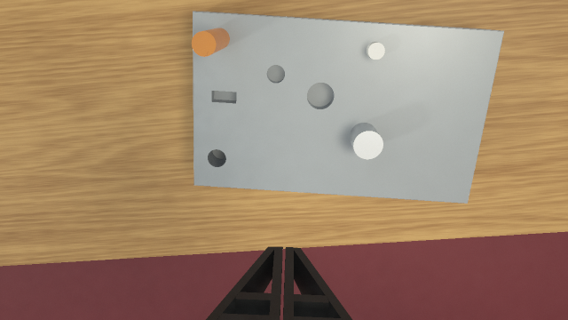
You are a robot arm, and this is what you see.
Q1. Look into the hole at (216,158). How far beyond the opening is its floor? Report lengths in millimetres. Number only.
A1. 16

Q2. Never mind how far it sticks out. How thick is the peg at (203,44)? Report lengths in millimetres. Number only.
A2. 12

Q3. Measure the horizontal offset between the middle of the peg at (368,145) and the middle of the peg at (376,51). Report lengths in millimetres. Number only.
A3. 51

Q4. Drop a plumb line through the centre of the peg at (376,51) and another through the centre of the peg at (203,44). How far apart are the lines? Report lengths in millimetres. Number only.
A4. 90

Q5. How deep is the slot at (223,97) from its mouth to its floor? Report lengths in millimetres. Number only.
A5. 9

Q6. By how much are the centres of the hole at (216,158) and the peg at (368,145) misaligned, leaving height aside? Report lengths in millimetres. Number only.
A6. 93

